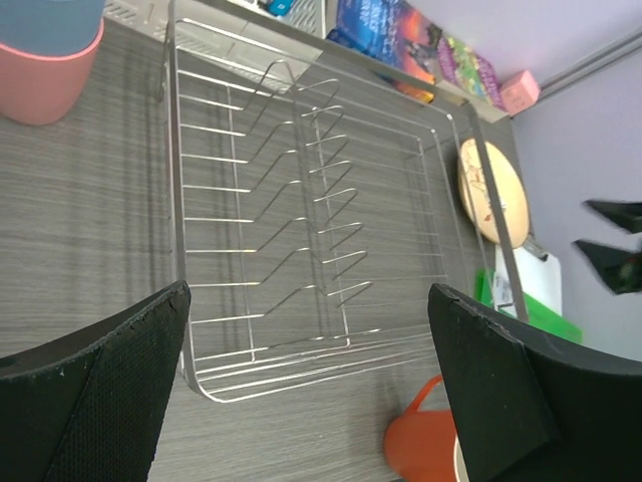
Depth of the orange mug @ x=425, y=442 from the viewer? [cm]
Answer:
37.5 centimetres.
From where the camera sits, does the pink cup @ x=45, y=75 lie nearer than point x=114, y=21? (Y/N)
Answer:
Y.
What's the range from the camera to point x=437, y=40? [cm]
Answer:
67.5 centimetres.
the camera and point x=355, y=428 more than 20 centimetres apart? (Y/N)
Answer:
Y.
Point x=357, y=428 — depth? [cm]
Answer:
41.3 centimetres.
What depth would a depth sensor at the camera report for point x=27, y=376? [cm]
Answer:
6.6 centimetres.
